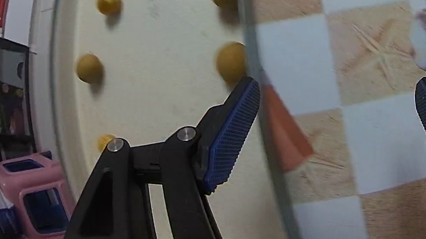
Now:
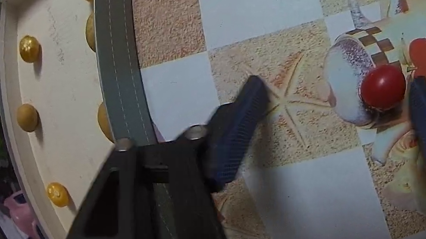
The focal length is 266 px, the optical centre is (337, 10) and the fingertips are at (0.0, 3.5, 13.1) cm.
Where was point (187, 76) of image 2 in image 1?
[305, 31]
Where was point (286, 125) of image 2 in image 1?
[381, 68]
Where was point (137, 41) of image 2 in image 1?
[256, 2]
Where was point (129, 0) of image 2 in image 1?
out of view
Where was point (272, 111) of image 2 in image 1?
[372, 58]
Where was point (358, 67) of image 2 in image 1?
out of view
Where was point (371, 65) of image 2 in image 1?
out of view
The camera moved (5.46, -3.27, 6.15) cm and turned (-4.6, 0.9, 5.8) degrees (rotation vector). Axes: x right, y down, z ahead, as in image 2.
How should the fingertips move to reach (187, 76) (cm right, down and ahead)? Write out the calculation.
Match in image 1: (305, 31)
Lens distortion: too large to triangulate
Estimated depth: about 12.2 cm
Right of the camera: about -7.9 cm
Down from the camera: about 3.5 cm
Offset = (right, down, depth) - fingertips = (-7.9, 3.5, 12.2) - (0.0, 3.5, 13.1) = (-7.9, 0.0, -0.9) cm
Would closing now pinch that exact spot? no
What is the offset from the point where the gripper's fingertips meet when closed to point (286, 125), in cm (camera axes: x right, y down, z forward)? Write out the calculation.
Match in image 1: (381, 68)
Lens distortion: significant, but it mostly cancels in the depth
With the camera's turn undone = (381, 68) rotated by (4.6, -0.9, -5.8) degrees = (381, 41)
Parallax in x = 381 - 286 = 95 px
Pixels from centre = 381 - 337 = 44 px
Depth = (focal length * move right - pixels from centre * move ahead) / parallax = (266 * 5.46 - 44 * 6.15) / 95 = (1452.36 - 270.6) / 95 = 1181.76 / 95 = 12.4 cm
Right of the camera: about -2.5 cm
Down from the camera: about 5.8 cm
Offset = (right, down, depth) - fingertips = (-2.5, 5.8, 12.4) - (0.0, 3.5, 13.1) = (-2.5, 2.3, -0.7) cm
Would closing now pinch that exact spot? no
